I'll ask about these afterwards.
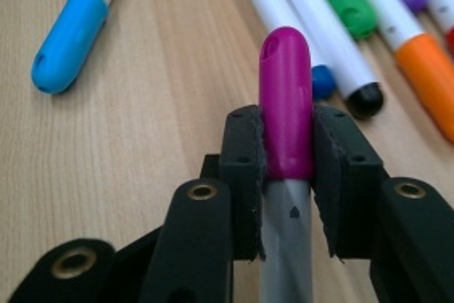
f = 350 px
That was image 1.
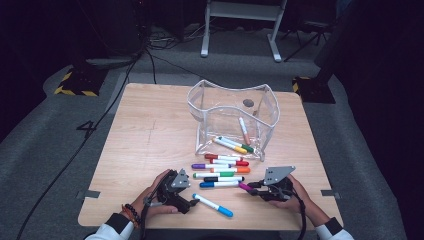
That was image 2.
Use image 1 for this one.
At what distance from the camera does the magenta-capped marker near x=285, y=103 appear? 10 centimetres.
